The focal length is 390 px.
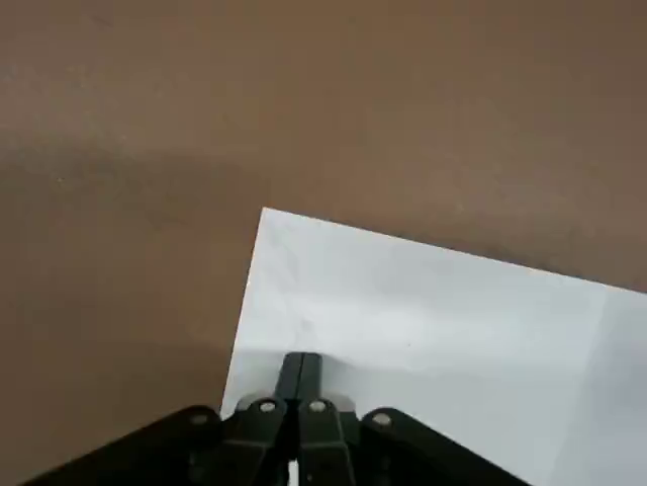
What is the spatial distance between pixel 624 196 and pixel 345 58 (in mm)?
123

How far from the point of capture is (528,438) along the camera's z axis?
0.17 meters

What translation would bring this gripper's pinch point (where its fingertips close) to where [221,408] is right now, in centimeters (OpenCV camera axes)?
(-3.3, 1.4, 0.1)

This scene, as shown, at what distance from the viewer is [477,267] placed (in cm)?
15.6

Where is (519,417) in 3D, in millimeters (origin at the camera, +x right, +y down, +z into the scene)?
(82, 72, 165)

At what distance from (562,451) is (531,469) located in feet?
0.05

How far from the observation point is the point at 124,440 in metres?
0.09

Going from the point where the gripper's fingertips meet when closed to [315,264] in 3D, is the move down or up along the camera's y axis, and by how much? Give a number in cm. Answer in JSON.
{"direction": "up", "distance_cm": 4.4}

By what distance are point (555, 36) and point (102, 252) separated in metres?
0.19

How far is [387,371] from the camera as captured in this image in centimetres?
15.9

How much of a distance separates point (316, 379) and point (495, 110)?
4.66 inches

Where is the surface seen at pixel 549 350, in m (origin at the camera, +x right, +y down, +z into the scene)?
(0.093, 0.043, 0.162)

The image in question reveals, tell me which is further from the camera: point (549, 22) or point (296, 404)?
point (549, 22)

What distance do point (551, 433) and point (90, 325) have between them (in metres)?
0.20

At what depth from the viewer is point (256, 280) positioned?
15.1 cm

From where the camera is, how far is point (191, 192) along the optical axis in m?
0.14

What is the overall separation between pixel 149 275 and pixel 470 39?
0.15m

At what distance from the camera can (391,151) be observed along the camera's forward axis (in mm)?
148

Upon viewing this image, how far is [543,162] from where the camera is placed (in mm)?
152

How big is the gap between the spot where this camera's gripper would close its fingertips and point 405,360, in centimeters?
4.1

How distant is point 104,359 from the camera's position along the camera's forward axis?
0.15m

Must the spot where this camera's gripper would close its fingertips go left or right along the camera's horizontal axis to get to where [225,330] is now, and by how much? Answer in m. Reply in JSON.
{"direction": "left", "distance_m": 0.031}

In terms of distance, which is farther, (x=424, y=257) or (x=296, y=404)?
(x=424, y=257)

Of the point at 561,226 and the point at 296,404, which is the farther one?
the point at 561,226

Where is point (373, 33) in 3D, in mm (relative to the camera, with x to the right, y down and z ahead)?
(18, -78, 142)
